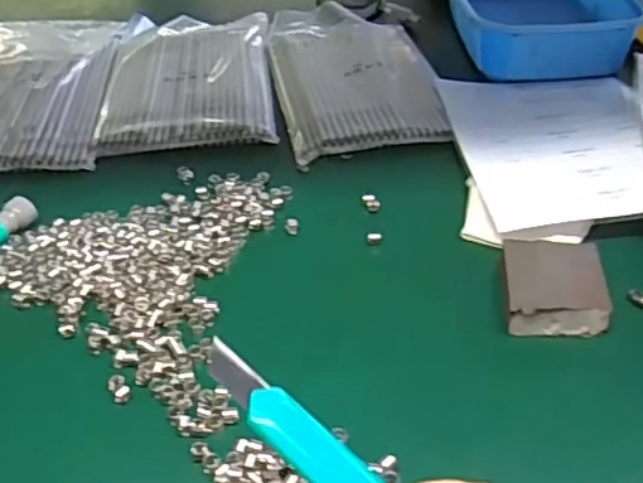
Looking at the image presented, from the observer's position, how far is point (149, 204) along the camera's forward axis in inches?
25.24

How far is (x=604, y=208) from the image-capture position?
57.1 centimetres

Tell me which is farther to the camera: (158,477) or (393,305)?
(393,305)

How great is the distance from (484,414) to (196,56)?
587 mm

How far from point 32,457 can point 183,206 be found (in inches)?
10.37

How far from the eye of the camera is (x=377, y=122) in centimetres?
72.5

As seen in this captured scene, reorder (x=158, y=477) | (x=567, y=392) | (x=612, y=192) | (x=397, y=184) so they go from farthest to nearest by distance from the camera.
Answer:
(x=397, y=184), (x=612, y=192), (x=567, y=392), (x=158, y=477)

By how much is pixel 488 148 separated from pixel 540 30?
0.18 meters

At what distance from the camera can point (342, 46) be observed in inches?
34.18

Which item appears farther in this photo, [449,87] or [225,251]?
[449,87]

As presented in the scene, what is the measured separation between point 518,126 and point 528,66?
114mm

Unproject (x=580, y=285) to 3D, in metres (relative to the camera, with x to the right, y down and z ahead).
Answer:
(0.185, 0.032, 0.503)

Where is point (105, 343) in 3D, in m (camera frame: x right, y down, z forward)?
(-0.154, 0.073, 0.505)

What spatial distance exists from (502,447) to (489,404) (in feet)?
0.10

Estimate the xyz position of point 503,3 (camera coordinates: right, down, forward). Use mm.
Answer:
(266, -348, 1030)

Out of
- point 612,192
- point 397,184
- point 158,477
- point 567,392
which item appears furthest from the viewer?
point 397,184

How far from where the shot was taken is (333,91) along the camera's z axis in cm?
78.0

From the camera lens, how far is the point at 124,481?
422 mm

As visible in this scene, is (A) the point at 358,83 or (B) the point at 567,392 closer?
(B) the point at 567,392

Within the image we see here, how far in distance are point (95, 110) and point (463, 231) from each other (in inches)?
16.96

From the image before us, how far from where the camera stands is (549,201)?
593 mm

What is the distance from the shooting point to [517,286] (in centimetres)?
50.8

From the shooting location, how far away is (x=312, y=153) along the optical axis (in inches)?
27.52
